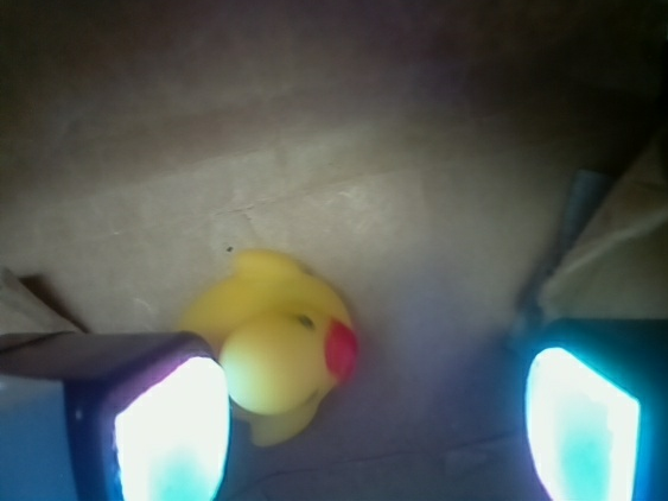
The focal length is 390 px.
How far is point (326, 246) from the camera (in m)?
0.09
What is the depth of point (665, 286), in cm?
8.6
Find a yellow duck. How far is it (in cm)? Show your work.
Position in the image: (278, 329)
Opposite edges: (233, 273), (318, 403)
Apparent span = sqrt((318 - 233)^2 + (403 - 273)^2) = 155 px
Physical span: about 3.3 cm
Depth = focal length * physical span / apparent span = 390 * 3.3 / 155 = 8.3 cm
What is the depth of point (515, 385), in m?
0.09
